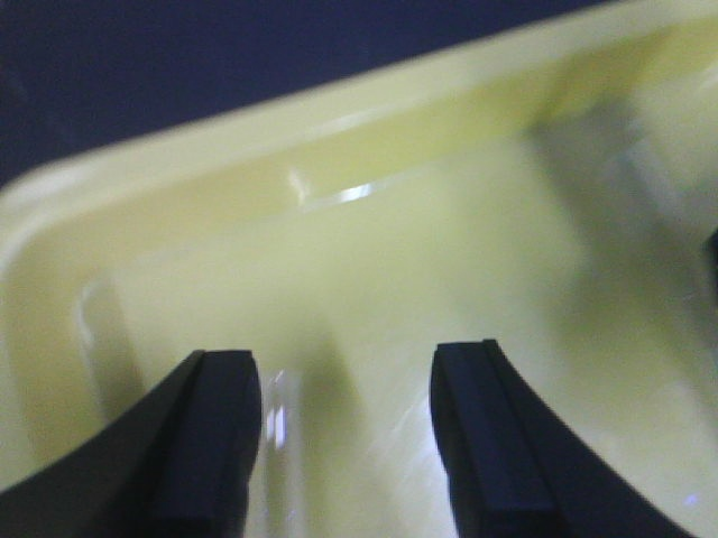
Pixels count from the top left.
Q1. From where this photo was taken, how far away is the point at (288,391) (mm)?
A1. 188

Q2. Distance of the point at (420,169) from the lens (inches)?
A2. 8.5

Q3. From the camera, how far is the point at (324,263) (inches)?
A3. 8.0

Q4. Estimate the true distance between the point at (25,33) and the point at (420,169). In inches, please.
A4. 6.3

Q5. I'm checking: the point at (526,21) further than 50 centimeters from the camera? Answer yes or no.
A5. no

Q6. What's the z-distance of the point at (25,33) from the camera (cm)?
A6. 21.2

